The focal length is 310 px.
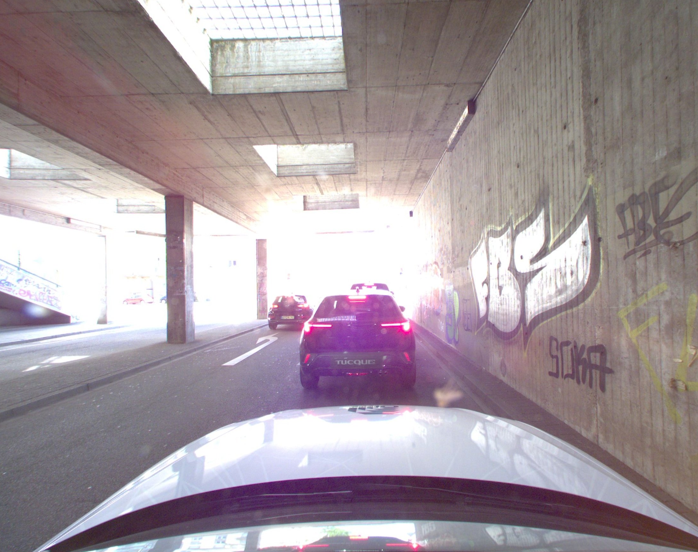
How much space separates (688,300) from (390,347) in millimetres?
3124

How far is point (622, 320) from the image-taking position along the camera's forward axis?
7.67ft

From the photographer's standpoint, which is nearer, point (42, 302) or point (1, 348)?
point (1, 348)

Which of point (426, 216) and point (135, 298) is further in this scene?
point (135, 298)

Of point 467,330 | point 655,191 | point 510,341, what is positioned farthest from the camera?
point 467,330

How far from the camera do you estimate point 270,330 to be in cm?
1196

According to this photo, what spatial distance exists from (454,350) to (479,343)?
1.42 m

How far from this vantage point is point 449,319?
762 centimetres

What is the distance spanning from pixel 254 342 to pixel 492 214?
283 inches

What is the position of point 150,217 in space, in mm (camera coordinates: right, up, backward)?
(-8600, 2484, -14277)

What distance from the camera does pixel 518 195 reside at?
405cm

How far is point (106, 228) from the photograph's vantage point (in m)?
16.7

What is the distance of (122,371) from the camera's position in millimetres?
5819

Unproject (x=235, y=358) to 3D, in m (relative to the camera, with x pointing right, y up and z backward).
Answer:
(-2.51, -1.85, -7.08)

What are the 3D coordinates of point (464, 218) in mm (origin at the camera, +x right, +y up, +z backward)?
(2454, 1182, -6352)

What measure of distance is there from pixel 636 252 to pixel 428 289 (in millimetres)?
8047

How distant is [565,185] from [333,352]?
334 cm

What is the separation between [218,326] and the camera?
46.4 ft

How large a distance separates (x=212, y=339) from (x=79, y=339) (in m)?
5.99

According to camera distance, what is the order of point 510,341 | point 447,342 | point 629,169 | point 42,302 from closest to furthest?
point 629,169 < point 510,341 < point 447,342 < point 42,302

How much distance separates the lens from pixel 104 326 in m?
15.7

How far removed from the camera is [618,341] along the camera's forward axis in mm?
2368

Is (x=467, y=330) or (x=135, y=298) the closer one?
(x=467, y=330)
